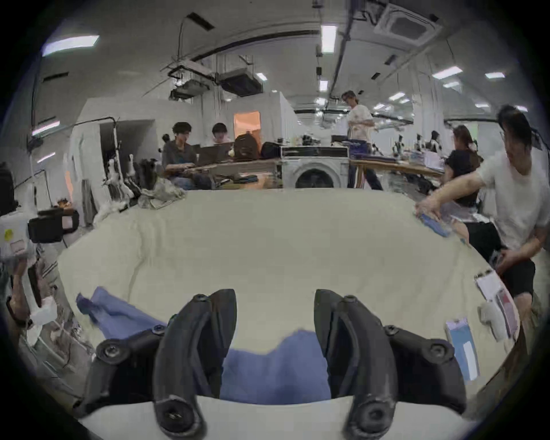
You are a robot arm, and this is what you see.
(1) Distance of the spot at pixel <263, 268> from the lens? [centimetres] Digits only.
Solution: 37
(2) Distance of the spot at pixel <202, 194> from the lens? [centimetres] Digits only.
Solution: 110
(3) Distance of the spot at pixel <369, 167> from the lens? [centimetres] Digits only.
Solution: 120
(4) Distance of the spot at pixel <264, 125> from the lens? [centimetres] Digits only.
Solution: 554
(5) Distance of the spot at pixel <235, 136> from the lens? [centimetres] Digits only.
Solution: 580
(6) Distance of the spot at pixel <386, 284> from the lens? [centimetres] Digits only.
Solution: 28
